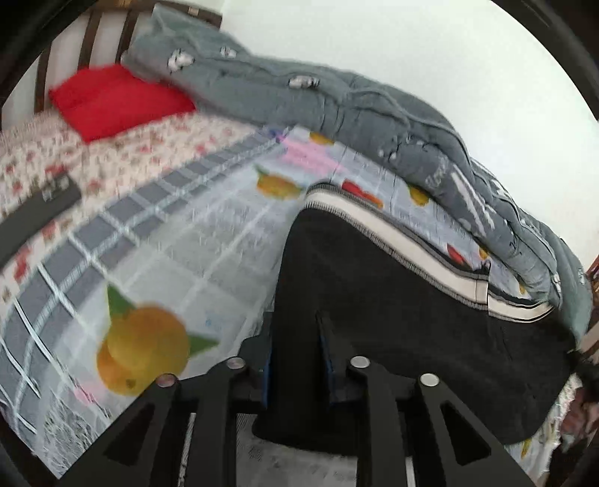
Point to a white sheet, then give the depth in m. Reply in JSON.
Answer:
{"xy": [124, 157], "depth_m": 0.217}

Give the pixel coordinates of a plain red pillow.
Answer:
(112, 99)

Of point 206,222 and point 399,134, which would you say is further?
point 399,134

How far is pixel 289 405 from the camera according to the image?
0.087m

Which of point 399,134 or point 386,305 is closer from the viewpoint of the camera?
point 386,305

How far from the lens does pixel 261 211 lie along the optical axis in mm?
234

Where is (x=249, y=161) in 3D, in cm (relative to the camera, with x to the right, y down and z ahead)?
(-6.7, -14.1, 30.7)

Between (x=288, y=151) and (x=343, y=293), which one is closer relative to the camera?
(x=343, y=293)

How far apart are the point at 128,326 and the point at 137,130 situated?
13.50 inches

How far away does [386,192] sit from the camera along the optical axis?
1.354ft

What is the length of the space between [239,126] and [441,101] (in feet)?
2.115

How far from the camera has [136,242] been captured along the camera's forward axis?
148mm

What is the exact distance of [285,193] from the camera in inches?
10.86

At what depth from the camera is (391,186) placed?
16.85 inches

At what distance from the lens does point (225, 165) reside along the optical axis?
0.910 ft

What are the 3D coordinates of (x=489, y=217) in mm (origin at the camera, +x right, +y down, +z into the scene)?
(461, -99, 396)

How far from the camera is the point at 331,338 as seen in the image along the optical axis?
0.307 ft

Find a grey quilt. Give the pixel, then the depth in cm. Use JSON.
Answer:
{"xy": [356, 109], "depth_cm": 43.0}

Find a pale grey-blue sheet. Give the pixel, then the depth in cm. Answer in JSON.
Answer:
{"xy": [195, 240], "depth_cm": 17.4}

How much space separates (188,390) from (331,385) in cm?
5.0

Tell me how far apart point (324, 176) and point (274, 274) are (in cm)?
24.4
